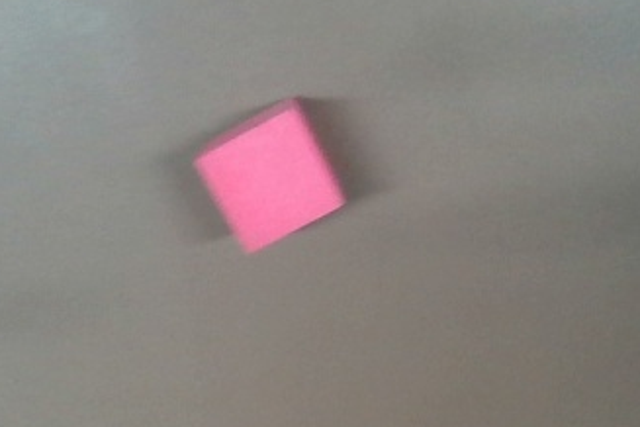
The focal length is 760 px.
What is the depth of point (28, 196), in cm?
46.4
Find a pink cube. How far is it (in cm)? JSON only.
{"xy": [265, 171], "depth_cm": 40.5}
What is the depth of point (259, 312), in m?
0.496
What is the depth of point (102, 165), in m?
0.459
